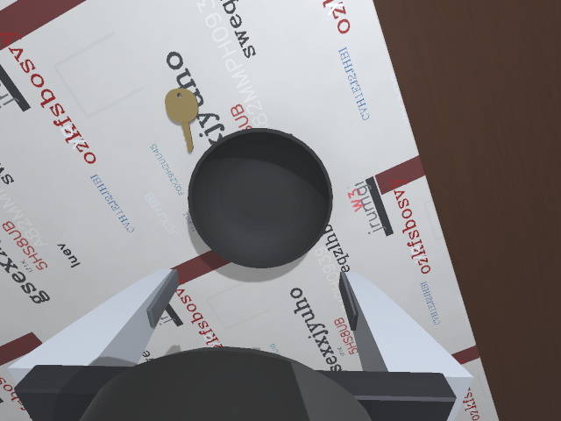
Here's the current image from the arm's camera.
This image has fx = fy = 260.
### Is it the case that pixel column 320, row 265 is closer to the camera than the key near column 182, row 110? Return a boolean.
False

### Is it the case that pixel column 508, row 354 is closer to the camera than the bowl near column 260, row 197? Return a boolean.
False

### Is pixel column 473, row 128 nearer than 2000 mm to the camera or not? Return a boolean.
True

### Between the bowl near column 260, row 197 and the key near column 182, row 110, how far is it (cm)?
10.1 cm.

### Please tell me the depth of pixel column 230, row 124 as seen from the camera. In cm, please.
22.8 cm.

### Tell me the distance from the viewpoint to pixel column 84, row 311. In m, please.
0.276 m.

